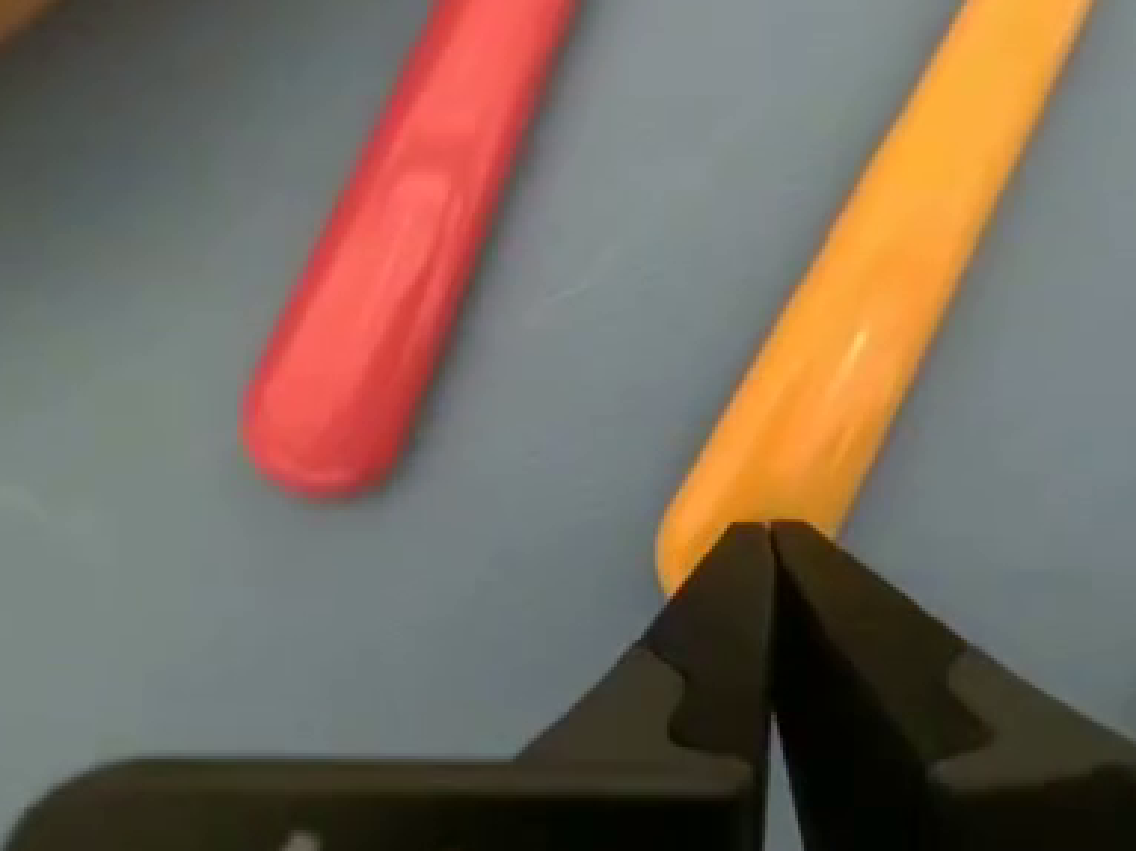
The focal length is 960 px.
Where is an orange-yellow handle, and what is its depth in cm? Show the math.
Location: (787, 461)
Edge pixels: (838, 226), (954, 292)
Apparent span = sqrt((954 - 838)^2 + (292 - 226)^2) = 133 px
Actual span: about 1.5 cm
Depth = focal length * actual span / apparent span = 960 * 1.5 / 133 = 10.8 cm
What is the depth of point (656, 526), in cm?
10.9
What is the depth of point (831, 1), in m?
0.114
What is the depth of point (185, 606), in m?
0.105
